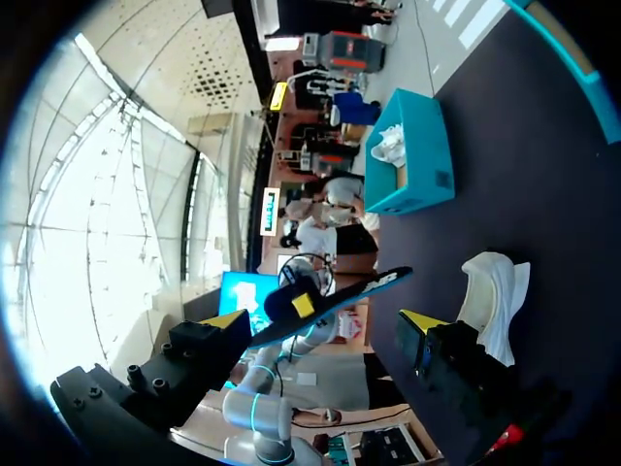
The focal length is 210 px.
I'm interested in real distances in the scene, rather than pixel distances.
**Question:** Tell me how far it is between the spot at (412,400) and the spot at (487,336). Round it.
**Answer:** 0.5 m

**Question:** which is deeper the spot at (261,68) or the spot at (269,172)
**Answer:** the spot at (269,172)

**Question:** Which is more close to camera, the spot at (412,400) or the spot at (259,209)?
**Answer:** the spot at (412,400)

